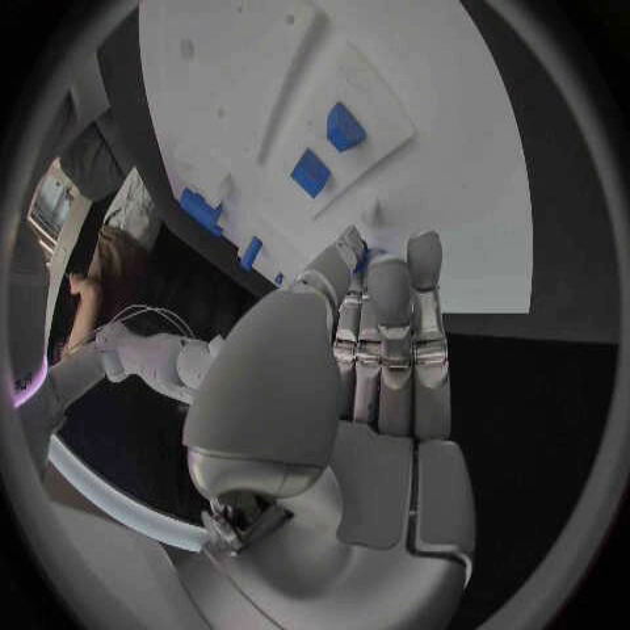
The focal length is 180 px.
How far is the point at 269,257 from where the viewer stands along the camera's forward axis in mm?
288

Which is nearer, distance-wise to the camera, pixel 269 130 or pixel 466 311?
pixel 269 130

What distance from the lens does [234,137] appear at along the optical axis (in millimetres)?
113

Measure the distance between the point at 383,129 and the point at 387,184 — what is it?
0.038 meters

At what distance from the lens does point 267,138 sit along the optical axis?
10.8 centimetres

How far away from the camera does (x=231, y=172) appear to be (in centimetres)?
15.7

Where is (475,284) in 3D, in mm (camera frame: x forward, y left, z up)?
(125, -141, 23)

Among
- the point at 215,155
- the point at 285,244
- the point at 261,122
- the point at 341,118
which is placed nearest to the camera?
the point at 341,118

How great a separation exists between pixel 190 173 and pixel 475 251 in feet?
0.992

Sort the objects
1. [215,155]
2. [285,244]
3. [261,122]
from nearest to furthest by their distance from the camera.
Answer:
[261,122], [215,155], [285,244]

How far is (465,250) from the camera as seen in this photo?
10.8 cm

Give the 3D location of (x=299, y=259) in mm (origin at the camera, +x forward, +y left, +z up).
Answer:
(248, 26, 64)

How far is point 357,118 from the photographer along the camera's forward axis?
72 mm

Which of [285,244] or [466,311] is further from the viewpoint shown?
[285,244]

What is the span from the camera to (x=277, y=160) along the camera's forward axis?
120mm

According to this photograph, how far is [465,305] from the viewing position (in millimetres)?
152

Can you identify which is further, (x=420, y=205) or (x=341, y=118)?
(x=420, y=205)

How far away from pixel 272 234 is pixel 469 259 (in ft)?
0.719

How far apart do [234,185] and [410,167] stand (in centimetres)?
18.2

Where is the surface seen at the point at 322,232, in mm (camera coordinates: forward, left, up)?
(182, -4, 70)

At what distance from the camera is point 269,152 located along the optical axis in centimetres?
12.5

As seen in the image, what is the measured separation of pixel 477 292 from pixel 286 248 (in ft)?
0.750

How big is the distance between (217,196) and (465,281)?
27.5 centimetres
